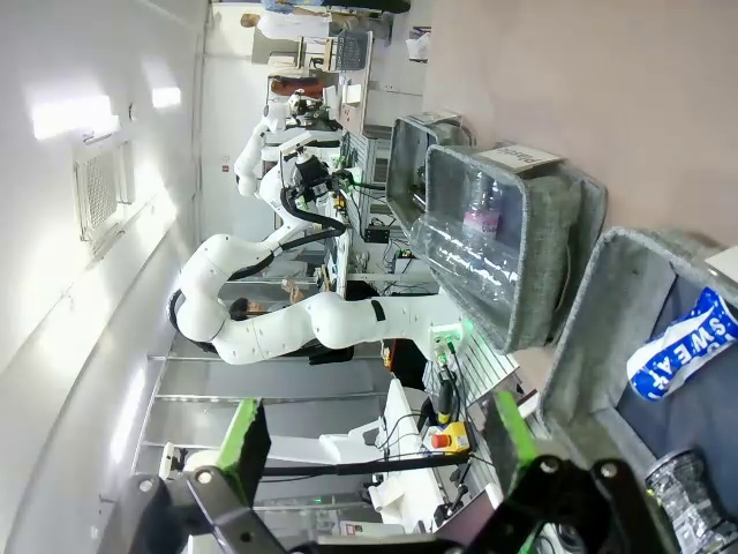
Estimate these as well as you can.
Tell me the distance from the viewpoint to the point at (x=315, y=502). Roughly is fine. 2.9 meters
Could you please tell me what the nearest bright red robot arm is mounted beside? The nearest robot arm is actually white, mounted beside the baskets.
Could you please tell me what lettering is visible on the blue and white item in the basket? It has the word "SWEAT" printed on it in white letters.
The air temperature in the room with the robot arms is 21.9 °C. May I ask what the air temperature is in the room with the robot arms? The air temperature in the room is 21.9 °C.
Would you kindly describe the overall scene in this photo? The image is turned sideways and shows a bright indoor workspace with white robot arms mounted along a row of workstations. Fabric baskets holding drink containers and other items sit near the camera, and black gripper fingers with green parts reach in from the edge. People and tables can be seen further back in the room.
